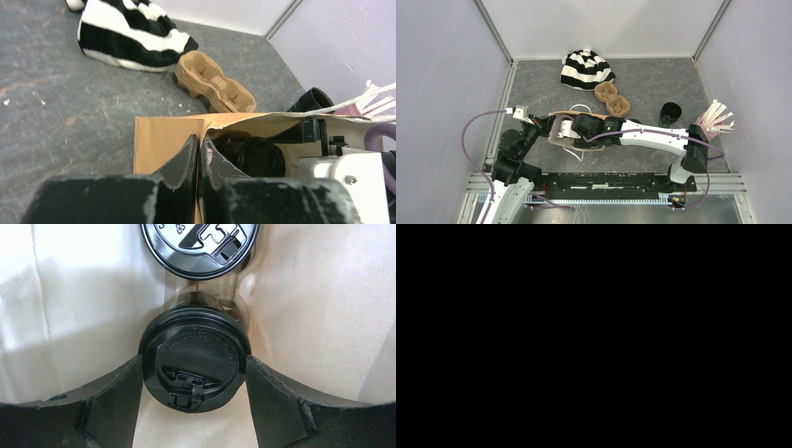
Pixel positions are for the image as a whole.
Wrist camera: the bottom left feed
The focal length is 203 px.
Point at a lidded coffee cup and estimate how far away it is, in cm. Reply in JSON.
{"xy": [195, 357], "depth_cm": 14.5}
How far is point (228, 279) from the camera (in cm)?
21.3
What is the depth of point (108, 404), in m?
0.086
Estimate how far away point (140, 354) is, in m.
0.139
